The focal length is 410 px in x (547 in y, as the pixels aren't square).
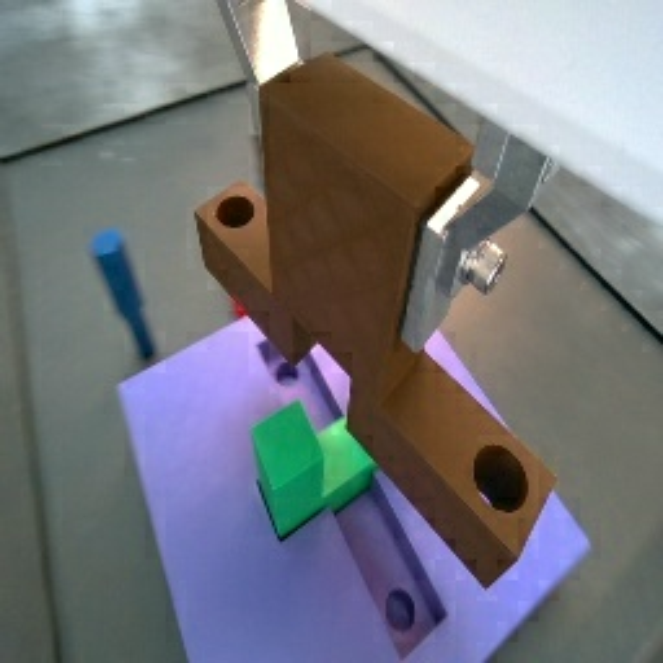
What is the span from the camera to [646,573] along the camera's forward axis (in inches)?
11.45

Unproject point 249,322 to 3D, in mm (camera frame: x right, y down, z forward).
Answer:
(-58, -7, 318)

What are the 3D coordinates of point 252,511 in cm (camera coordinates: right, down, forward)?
(-4.4, 8.2, 24.9)

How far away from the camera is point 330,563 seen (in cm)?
23.7

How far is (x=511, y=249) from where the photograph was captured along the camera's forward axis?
44.4 centimetres

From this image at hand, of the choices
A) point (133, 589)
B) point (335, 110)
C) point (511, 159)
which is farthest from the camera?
point (133, 589)

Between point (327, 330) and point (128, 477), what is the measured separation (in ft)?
0.739

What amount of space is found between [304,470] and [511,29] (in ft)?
0.566

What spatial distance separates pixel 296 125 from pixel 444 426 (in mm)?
103

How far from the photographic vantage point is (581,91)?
0.061m

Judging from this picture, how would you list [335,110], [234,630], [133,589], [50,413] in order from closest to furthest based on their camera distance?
[335,110] → [234,630] → [133,589] → [50,413]

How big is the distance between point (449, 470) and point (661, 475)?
288 millimetres

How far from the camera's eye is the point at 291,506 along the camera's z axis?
0.733 feet

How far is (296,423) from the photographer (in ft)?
0.715

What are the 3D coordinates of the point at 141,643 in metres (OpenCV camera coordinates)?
(-0.118, 0.150, 0.259)

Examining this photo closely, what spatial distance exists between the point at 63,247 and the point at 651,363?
1.943 ft

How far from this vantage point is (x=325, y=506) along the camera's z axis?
0.254 metres

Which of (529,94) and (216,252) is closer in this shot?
(529,94)

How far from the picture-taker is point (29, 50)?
48.5cm

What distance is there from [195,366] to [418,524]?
6.84 inches

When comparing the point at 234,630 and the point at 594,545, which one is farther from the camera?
the point at 594,545

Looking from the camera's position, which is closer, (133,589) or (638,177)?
(638,177)

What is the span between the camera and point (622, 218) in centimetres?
42.4
